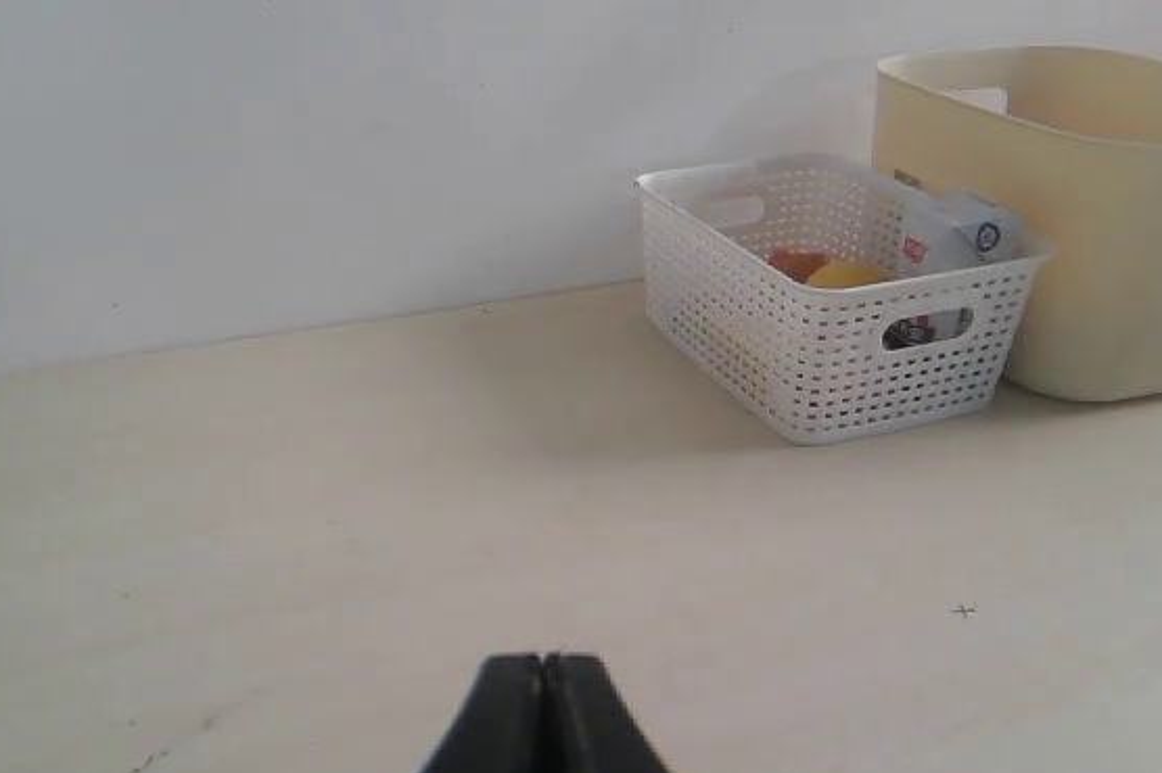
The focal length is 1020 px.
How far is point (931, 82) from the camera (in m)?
0.691
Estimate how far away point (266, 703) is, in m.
0.390
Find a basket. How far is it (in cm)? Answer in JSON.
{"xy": [797, 349], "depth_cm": 51.7}
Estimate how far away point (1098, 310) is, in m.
0.535
